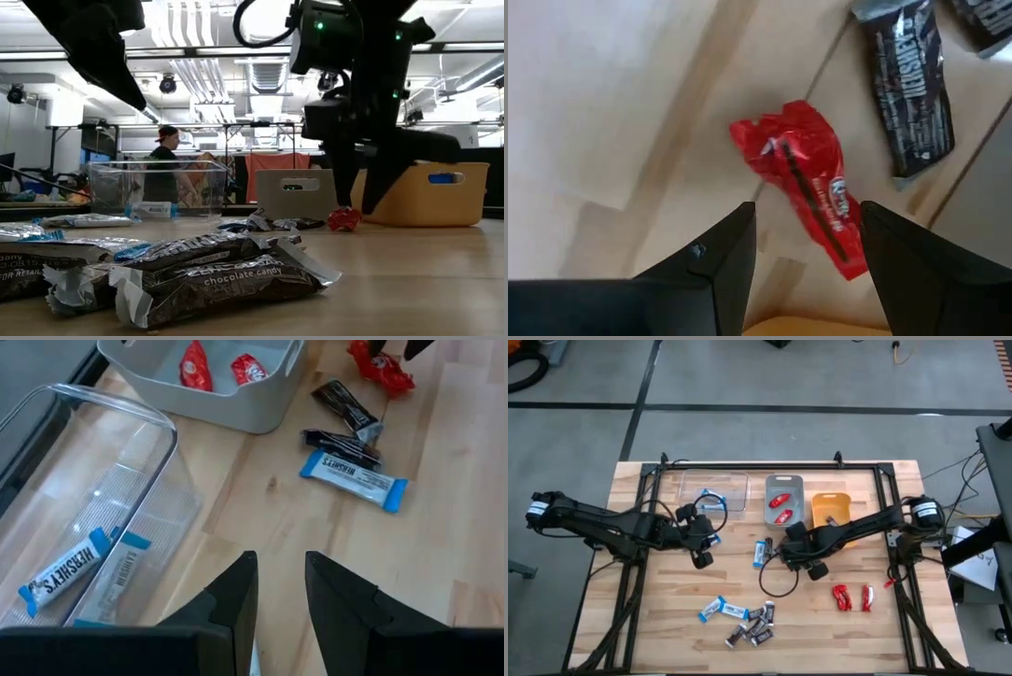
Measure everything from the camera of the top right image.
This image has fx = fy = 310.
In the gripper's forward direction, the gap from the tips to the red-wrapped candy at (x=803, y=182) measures 6 mm.
